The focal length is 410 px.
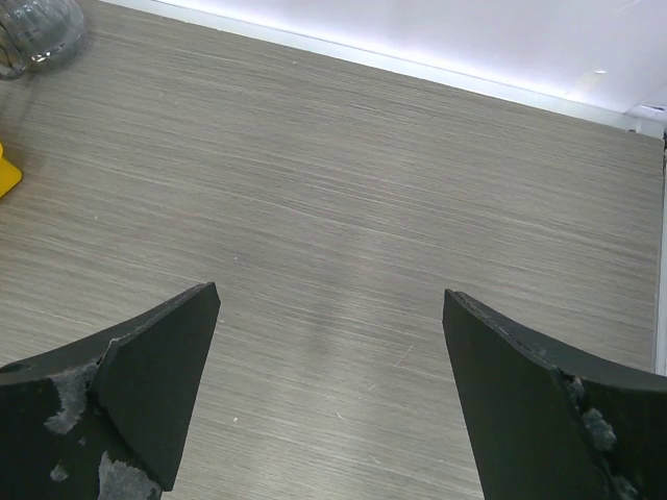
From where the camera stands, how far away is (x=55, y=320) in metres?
0.392

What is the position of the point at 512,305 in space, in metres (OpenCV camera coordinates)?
(0.177, 0.056, 0.406)

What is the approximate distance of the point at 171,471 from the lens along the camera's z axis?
4.44 inches

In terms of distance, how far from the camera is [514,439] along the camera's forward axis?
0.301 ft

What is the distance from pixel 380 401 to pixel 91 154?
0.400 m

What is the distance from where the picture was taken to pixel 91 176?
43.5 cm

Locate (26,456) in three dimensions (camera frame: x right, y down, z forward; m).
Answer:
(-0.047, 0.032, 0.062)

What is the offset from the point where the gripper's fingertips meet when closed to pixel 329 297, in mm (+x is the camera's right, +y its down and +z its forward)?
(-2, 29, 255)

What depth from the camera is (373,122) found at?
1.516 ft

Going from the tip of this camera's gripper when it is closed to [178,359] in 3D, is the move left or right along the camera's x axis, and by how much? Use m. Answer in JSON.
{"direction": "left", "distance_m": 0.042}

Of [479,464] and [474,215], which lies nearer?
[479,464]

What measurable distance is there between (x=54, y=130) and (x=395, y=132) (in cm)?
38.1

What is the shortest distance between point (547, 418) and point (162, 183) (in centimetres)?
43.5

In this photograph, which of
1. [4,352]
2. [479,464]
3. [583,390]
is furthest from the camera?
[4,352]

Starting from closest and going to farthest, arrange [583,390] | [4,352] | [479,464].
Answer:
1. [583,390]
2. [479,464]
3. [4,352]

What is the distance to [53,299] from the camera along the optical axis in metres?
0.398

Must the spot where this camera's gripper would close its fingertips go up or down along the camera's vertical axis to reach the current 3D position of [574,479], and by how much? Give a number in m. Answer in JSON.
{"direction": "down", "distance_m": 0.023}

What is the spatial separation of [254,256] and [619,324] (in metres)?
0.372

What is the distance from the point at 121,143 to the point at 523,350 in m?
0.475

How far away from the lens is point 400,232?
1.395 ft

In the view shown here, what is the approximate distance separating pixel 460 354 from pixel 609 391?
0.071 metres

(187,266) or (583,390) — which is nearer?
(583,390)

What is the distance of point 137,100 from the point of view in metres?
0.464

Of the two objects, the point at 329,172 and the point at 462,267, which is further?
the point at 329,172

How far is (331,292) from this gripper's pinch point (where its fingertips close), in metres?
0.258

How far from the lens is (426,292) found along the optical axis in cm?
40.8

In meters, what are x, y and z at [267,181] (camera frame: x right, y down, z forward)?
(-0.073, -0.073, 0.438)
